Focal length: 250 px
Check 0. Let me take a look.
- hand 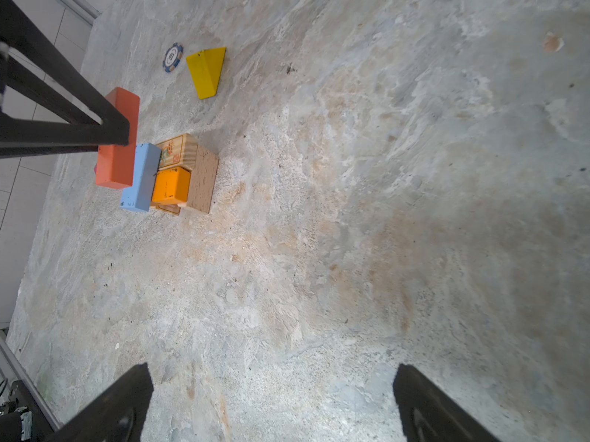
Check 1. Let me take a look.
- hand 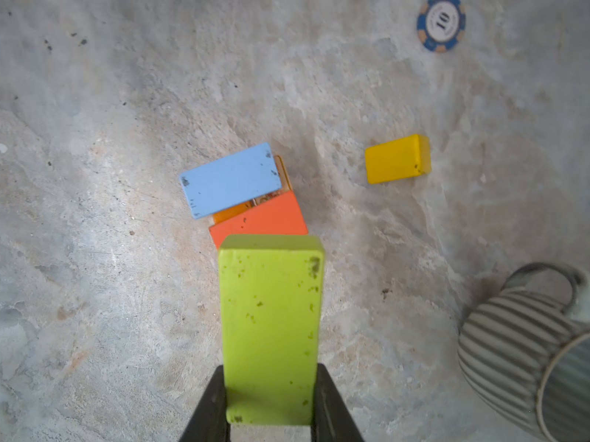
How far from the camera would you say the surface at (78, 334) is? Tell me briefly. The depth is 7.9 in.
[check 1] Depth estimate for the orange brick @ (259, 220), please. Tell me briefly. Looks like 6.3 in.
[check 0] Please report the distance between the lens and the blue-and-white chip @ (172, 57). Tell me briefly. Somewhere near 13.9 in.
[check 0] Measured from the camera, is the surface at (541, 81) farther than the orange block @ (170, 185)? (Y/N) N
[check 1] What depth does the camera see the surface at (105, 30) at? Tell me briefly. Roughly 7.5 in.
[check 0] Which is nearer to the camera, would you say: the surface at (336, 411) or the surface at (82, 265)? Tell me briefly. The surface at (336, 411), by the look of it.
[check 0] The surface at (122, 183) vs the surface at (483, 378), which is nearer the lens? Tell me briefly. The surface at (483, 378), I think.
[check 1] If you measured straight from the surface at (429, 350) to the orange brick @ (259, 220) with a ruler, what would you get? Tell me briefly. Around 8.7 in.
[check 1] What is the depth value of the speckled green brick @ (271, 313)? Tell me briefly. Around 2.8 in.
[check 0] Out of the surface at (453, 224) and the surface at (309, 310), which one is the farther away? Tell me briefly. The farther one is the surface at (309, 310).
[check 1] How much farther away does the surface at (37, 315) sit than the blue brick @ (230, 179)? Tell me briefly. About 1.5 in further away.
